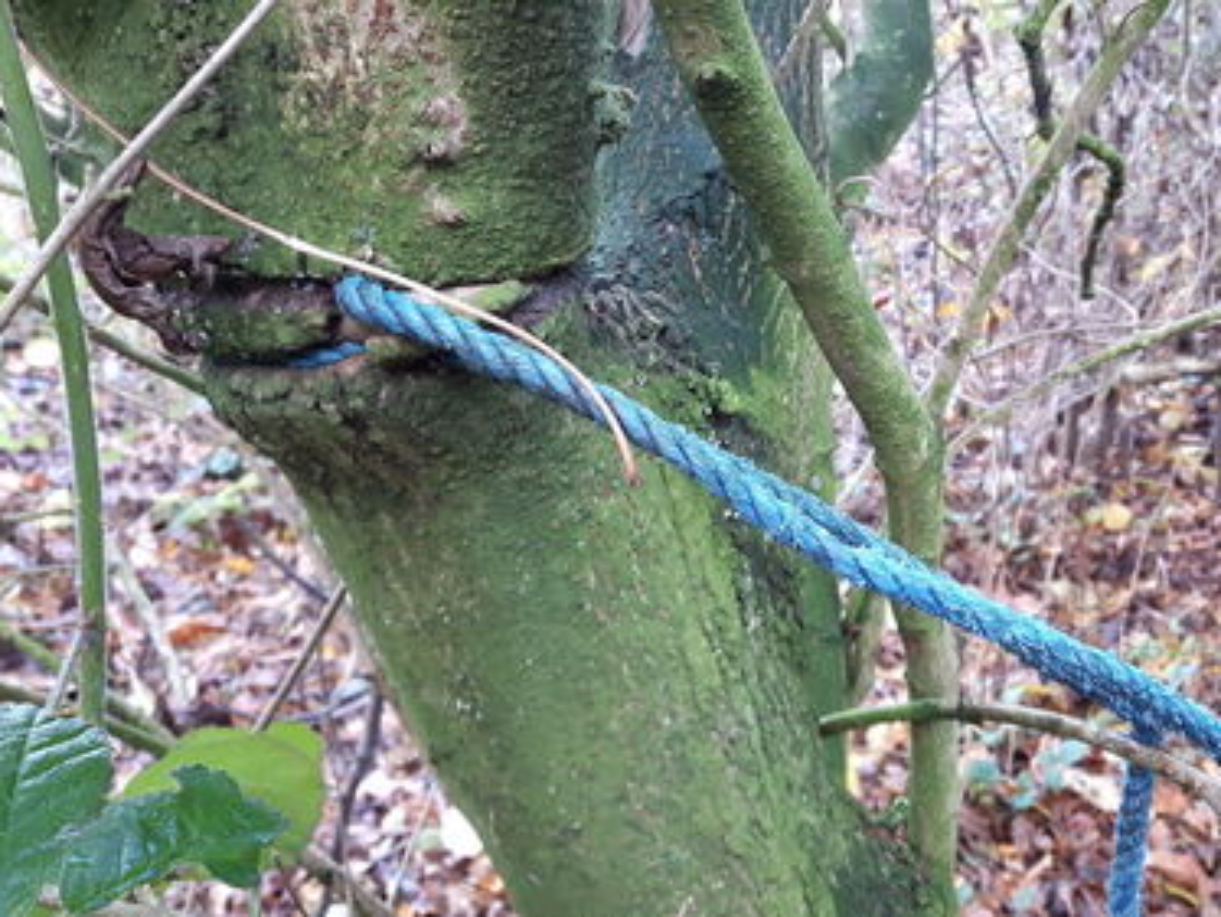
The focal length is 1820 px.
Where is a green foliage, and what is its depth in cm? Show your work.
Location: (171, 840)
Endpoints: (63, 869), (275, 810)
Size in pixels = sqrt((275 - 63)^2 + (869 - 810)^2) = 220 px
True size ≈ 8.2 cm
Depth = focal length * true size / size in pixels = 1820 * 8.2 / 220 = 67.8 cm
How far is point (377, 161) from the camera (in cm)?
72.2
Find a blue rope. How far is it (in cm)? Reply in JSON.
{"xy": [870, 572], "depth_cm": 76.5}
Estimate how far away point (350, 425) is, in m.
0.74
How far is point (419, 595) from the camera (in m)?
0.80
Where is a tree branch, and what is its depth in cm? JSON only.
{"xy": [1127, 755], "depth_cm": 85.1}
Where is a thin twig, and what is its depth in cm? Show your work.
Location: (370, 269)
Endpoints: (31, 60), (638, 465)
Size in pixels = sqrt((638 - 31)^2 + (465 - 60)^2) = 730 px
True size ≈ 26.4 cm
Depth = focal length * true size / size in pixels = 1820 * 26.4 / 730 = 65.8 cm
